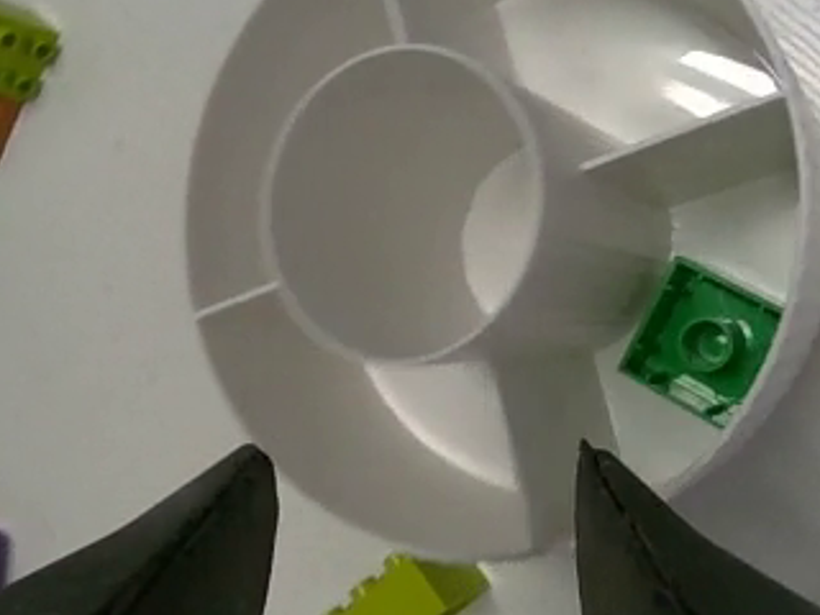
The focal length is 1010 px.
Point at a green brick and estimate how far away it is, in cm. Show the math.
Location: (703, 342)
Opposite edges: (672, 399), (732, 286)
Size in the image = sqrt((732 - 672)^2 + (399 - 286)^2) = 128 px
Physical size ≈ 3.1 cm
Depth = focal length * physical size / size in the image = 1010 * 3.1 / 128 = 24.5 cm
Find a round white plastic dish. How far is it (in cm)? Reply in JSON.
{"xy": [508, 3], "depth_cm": 28.2}
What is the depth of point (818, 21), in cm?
27.2
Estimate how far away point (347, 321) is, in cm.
21.1
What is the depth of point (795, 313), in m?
0.192
